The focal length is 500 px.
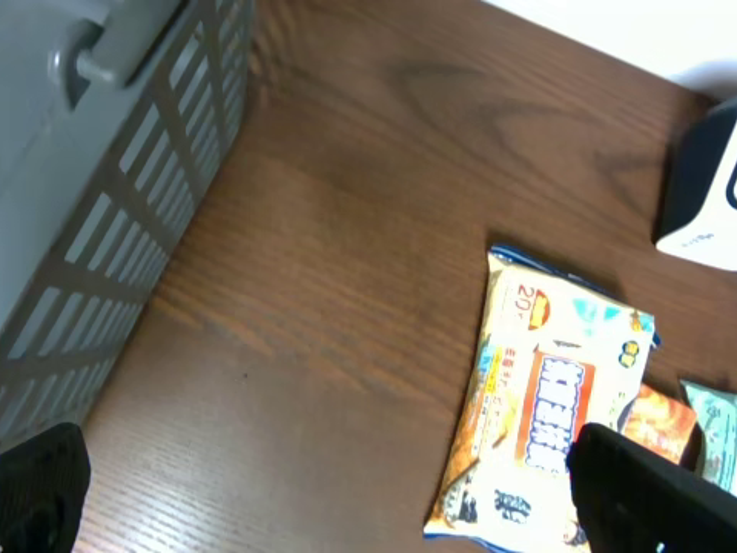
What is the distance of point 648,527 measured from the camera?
73 mm

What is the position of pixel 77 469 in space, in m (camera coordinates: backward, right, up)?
(-0.091, -0.056, -0.037)

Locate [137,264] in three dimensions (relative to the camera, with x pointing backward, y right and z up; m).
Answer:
(-0.248, -0.120, 0.006)

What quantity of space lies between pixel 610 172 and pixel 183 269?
36.6 cm

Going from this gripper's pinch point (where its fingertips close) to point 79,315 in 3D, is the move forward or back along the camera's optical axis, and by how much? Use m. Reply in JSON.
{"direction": "forward", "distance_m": 0.096}

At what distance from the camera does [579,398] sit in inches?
14.05

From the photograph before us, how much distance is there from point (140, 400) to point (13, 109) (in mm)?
227

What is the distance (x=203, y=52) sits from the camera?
194 mm

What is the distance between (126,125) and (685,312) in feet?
1.495

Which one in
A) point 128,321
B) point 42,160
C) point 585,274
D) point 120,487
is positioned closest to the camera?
point 42,160

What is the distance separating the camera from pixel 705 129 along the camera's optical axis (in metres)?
0.414

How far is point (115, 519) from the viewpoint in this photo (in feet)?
1.110

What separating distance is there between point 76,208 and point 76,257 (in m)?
0.031

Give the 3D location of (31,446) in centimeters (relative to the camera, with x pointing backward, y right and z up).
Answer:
(-7.9, -5.7, -2.9)

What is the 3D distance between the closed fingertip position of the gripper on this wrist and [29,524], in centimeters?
5.1

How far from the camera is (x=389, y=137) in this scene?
41.5 cm

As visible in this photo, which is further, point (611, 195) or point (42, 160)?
point (611, 195)

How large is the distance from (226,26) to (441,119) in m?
0.247

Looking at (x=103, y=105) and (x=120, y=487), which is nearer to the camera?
(x=103, y=105)

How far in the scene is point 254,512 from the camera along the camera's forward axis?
356 mm

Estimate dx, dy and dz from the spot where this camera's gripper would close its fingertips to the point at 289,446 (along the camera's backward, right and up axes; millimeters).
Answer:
(-272, -50, -93)

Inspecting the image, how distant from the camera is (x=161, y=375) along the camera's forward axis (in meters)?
0.357

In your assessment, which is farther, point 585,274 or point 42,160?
point 585,274

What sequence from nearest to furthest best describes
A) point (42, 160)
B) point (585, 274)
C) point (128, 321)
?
point (42, 160) → point (128, 321) → point (585, 274)

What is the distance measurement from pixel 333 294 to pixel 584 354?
18.5cm

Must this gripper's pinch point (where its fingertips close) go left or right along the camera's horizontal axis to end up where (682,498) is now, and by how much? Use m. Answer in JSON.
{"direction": "right", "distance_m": 0.050}

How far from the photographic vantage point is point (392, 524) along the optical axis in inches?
14.67
